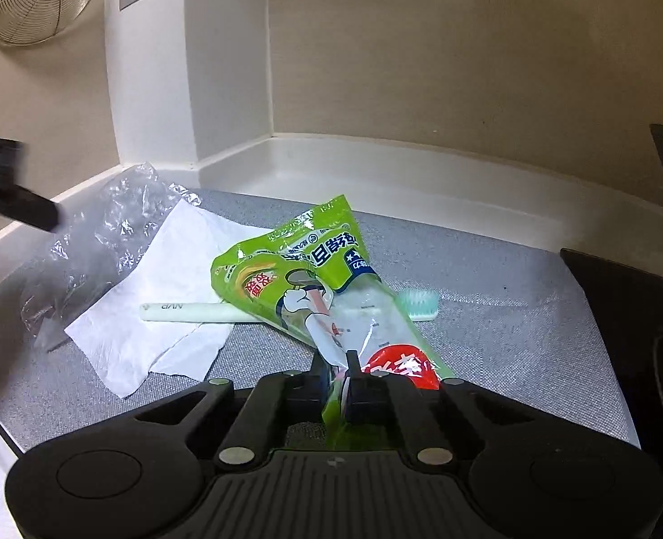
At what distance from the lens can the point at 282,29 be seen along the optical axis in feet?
1.102

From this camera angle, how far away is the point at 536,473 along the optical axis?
0.143 feet

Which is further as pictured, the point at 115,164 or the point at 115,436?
the point at 115,164

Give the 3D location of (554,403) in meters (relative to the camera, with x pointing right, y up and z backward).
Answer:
(0.107, -0.064, -0.127)

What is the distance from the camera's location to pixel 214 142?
0.330 metres

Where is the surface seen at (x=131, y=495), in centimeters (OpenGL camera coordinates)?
(-3.3, -3.6, -3.9)

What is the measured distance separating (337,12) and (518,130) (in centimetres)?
25.0

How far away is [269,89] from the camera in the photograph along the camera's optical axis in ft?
1.239

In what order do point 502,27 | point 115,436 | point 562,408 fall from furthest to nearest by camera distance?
point 502,27 > point 562,408 > point 115,436

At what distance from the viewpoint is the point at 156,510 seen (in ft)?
0.121

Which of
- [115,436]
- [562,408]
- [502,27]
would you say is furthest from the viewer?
[502,27]

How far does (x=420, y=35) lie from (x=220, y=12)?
0.714 ft

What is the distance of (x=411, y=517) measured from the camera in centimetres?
3.9

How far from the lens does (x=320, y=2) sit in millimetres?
307

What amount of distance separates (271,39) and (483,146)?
28.8cm

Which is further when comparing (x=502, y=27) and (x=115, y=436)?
(x=502, y=27)

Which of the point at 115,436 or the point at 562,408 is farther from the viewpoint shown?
the point at 562,408

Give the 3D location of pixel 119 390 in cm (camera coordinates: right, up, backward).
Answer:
(-10.9, -6.0, -13.9)

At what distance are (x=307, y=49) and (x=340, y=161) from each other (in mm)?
149

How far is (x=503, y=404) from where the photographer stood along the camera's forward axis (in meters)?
0.072

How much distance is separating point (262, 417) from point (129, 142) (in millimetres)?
387

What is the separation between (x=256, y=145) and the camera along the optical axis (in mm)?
382

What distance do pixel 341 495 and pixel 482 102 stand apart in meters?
0.386
